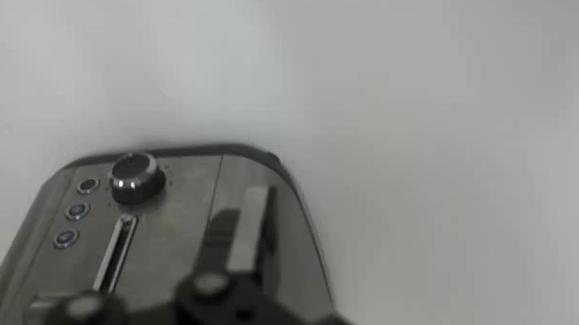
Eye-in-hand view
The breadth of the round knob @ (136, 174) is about 25 millimetres.
